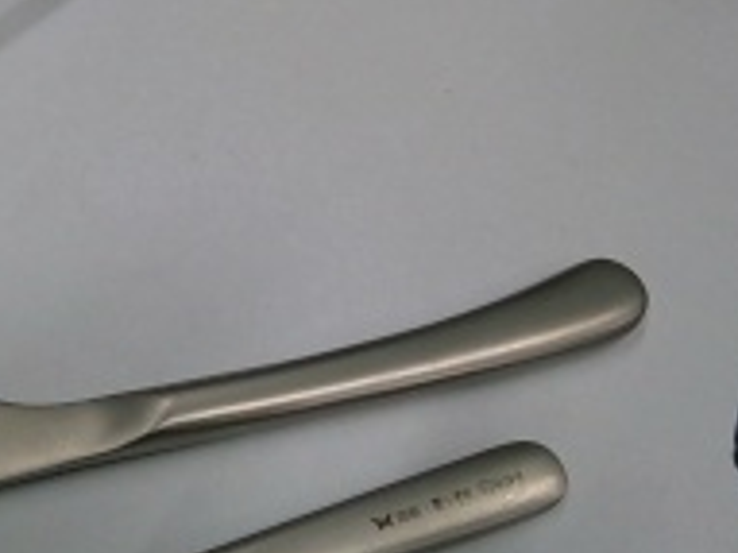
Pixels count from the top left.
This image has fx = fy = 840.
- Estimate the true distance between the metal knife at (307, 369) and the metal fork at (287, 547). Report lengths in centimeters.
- About 3.4 cm.
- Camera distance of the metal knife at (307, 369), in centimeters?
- About 15.5 cm.
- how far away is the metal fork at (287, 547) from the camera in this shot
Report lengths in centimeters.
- About 13.4 cm.
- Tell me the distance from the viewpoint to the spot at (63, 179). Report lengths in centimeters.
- About 17.6 cm.
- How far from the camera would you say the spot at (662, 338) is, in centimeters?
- About 18.2 cm.
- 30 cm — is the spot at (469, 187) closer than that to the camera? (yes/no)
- Yes.
